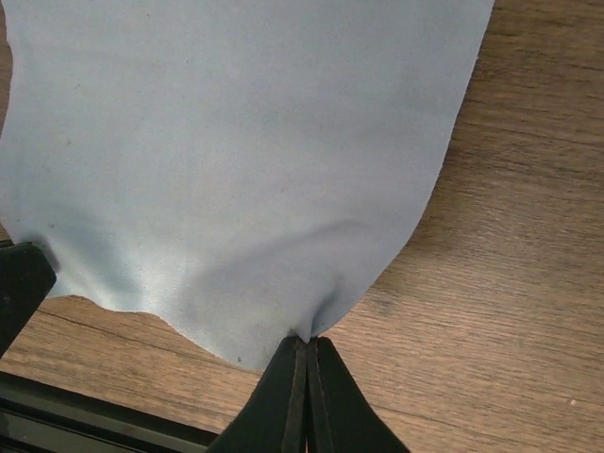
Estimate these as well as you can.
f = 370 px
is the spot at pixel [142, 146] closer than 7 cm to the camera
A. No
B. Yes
A
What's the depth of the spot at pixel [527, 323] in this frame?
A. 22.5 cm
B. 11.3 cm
B
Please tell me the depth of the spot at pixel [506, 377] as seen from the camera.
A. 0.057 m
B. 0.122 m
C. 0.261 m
B
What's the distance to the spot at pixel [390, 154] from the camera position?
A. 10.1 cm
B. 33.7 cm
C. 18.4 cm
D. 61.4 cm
A
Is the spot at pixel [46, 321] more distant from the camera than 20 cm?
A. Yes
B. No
B
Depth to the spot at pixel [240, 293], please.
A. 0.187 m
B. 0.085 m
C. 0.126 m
C
